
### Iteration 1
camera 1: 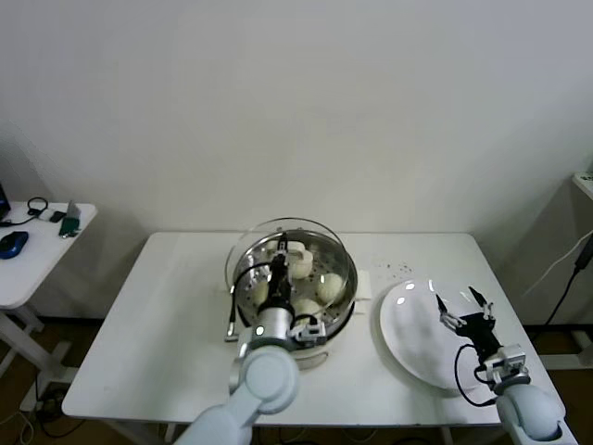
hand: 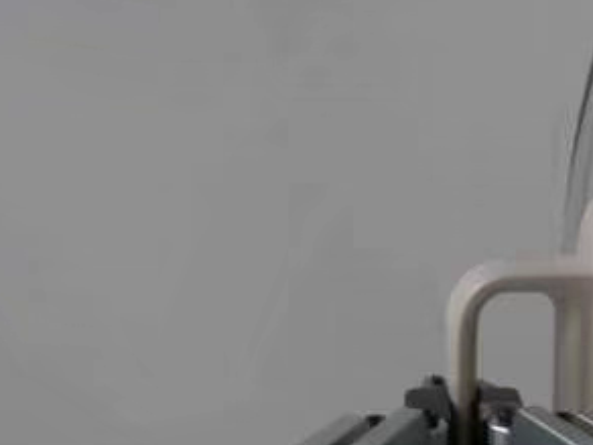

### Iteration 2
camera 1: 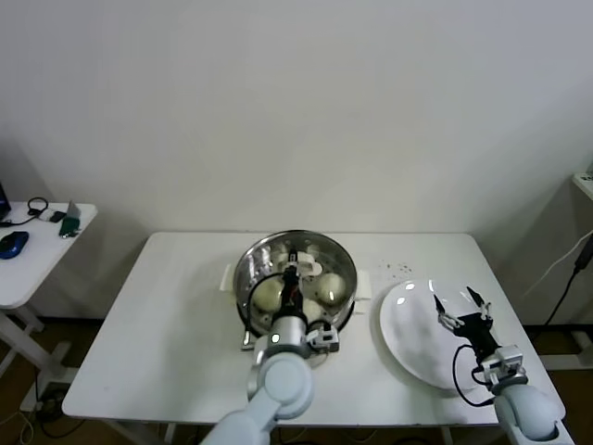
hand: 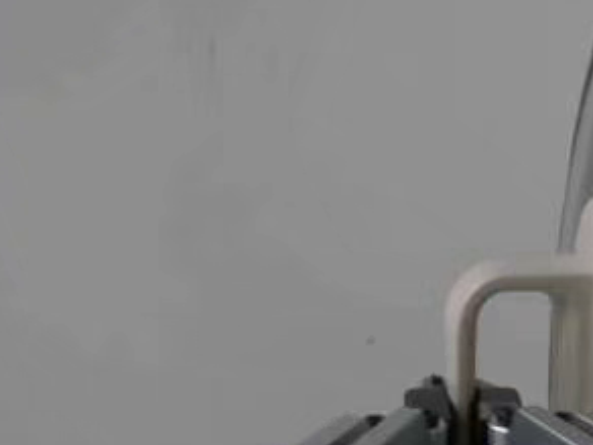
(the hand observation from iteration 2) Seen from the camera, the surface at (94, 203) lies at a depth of 577 mm.
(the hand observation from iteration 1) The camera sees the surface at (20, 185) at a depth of 615 mm.
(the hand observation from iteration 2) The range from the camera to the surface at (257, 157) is 550 mm.
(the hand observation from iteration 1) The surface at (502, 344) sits 520 mm from the camera.
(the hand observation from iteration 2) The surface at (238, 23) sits 545 mm from the camera.
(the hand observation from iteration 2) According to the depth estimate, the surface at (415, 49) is 520 mm from the camera.
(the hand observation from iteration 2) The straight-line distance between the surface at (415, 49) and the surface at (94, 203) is 286 mm.
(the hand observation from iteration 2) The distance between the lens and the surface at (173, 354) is 572 mm.
